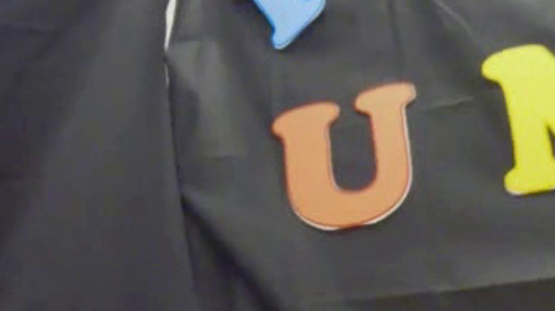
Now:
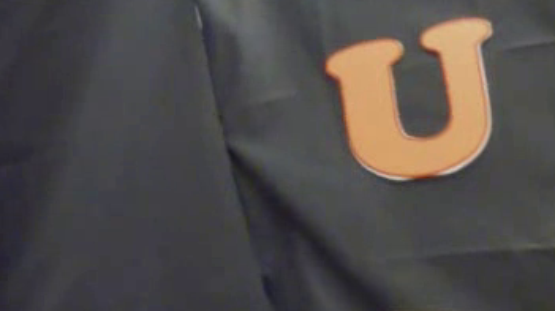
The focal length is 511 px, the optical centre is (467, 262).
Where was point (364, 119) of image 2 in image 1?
[302, 174]
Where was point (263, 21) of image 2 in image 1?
[222, 83]
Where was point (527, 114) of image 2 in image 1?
[443, 167]
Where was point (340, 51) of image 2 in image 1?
[286, 112]
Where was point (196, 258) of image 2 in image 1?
[143, 294]
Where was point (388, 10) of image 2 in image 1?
[329, 76]
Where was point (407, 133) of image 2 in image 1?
[338, 187]
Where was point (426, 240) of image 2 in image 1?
[350, 284]
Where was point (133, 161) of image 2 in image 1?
[96, 199]
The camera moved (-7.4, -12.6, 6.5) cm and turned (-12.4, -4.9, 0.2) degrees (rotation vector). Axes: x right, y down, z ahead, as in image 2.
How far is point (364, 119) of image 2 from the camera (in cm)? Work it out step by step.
Match in image 1: (302, 174)
Lens distortion: too large to triangulate
Estimated depth ≈ 96.0 cm
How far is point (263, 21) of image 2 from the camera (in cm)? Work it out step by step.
Match in image 1: (222, 83)
Lens distortion: too large to triangulate
Estimated depth ≈ 97.3 cm
